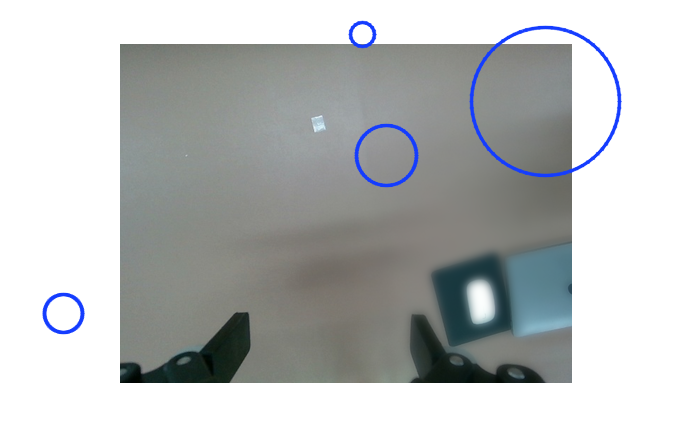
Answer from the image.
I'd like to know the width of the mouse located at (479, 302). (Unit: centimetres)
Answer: 5.9
